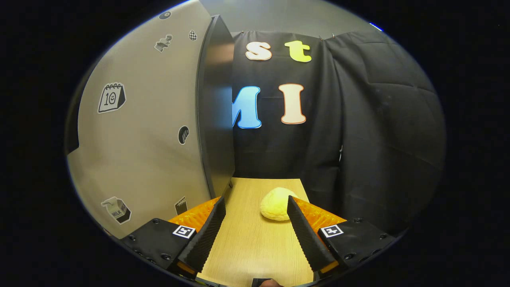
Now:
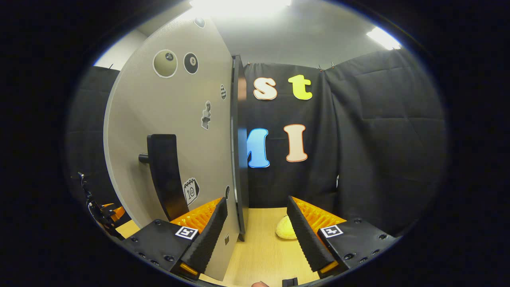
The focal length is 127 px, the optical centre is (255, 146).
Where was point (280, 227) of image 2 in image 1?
[264, 202]
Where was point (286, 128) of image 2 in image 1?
[281, 87]
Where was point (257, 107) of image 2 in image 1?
[249, 66]
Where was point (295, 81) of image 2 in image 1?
[293, 45]
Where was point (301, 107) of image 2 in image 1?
[298, 69]
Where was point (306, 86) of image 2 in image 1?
[304, 50]
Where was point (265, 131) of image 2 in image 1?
[257, 89]
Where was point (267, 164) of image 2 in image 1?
[258, 124]
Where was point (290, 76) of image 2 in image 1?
[287, 41]
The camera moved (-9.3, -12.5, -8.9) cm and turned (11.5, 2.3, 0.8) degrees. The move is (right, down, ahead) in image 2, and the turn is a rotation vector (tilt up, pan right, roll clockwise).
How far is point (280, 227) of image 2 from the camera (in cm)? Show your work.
In image 1: (264, 202)
Lens distortion: too large to triangulate
Depth by eye ≈ 48.7 cm
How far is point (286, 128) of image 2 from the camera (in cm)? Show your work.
In image 1: (281, 87)
Lens distortion: too large to triangulate
Depth by eye ≈ 90.8 cm
